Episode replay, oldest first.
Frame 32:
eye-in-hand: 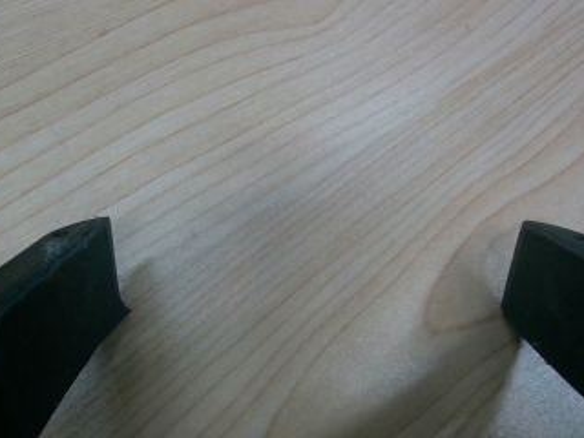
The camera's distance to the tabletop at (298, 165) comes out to 4 in.
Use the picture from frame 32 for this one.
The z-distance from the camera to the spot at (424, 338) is 4 in.
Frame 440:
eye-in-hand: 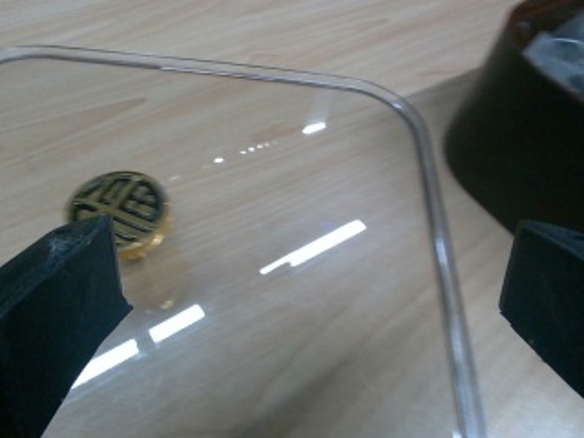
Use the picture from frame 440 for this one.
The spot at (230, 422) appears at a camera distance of 5 in.
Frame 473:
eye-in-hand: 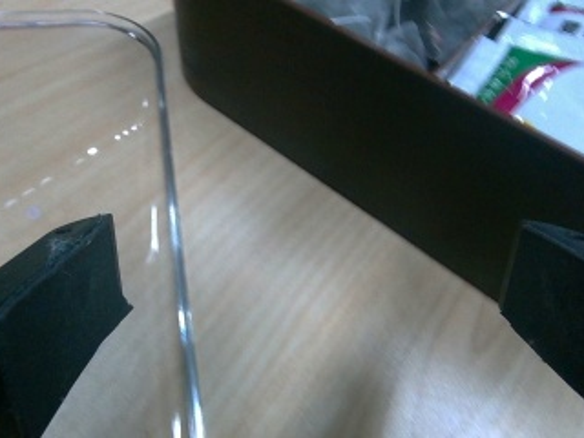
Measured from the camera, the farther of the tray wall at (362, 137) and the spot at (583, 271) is the tray wall at (362, 137).
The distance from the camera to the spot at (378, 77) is 5 in.
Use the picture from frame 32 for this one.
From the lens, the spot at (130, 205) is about 4 in away.
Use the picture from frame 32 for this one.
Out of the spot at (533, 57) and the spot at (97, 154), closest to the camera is the spot at (97, 154).
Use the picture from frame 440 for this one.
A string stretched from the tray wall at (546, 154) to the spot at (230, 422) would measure 6 in.
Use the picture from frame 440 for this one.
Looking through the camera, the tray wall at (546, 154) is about 6 in away.
